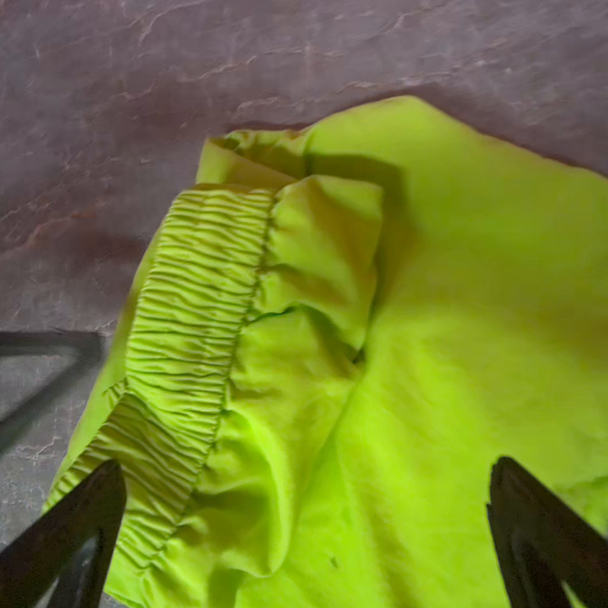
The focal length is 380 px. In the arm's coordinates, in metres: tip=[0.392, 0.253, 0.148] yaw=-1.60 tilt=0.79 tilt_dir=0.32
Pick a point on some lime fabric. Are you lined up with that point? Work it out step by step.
Lime fabric: at (409, 302)
Where the gripper would land if lowered straight down: (372, 426)
Offset right in the image ≈ 0.026 m
Offset up in the image ≈ 0.063 m
Image right, in the arm's axes = (cos(yaw), sin(yaw)) = (cos(-1.60), sin(-1.60)) = (-0.029, -1.000)
Image up, in the arm's axes = (-sin(yaw), cos(yaw)) = (1.000, -0.029)
Move = offset right × image right + offset up × image up = 0.026 × (-0.029, -1.000) + 0.063 × (1.000, -0.029) = (0.062, -0.028) m
New position = tip + move = (0.392, 0.253) + (0.062, -0.028) = (0.454, 0.225) m
Length of the move = √(0.062² + (-0.028)²) = 0.068 m
Lined up (within 0.02 m)? 0.068 ≥ 0.02, so no
